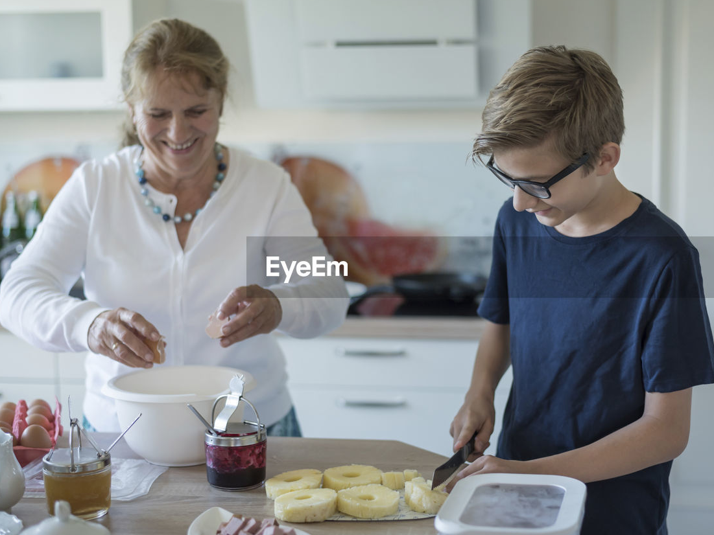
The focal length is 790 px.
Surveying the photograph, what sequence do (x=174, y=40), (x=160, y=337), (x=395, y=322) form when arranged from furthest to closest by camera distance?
(x=395, y=322) → (x=174, y=40) → (x=160, y=337)

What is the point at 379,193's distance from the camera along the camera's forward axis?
3.01 meters

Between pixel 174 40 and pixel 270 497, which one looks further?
pixel 174 40

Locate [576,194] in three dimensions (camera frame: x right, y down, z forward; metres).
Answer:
(0.32, -0.11, 1.17)

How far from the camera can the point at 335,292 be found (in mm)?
1650

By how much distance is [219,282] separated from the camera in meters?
1.63

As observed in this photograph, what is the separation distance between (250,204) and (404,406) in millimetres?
1078

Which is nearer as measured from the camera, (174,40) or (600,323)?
(600,323)

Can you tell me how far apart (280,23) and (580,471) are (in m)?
2.00

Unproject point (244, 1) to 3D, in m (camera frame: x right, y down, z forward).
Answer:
(-0.41, -0.98, 2.92)

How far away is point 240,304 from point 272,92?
4.99ft

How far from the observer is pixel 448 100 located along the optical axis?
268 centimetres

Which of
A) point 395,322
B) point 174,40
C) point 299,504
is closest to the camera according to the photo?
point 299,504

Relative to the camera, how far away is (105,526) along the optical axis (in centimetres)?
104

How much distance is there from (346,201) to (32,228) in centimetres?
118

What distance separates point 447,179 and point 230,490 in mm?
1983

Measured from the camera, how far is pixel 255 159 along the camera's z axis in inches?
69.3

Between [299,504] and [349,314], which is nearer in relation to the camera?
[299,504]

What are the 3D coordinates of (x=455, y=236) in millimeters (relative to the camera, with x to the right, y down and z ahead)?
(373, -116, 2988)

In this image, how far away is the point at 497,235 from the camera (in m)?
1.47

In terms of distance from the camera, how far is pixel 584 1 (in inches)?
110

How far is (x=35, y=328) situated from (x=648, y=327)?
108 centimetres

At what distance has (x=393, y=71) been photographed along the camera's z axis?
2.63 meters
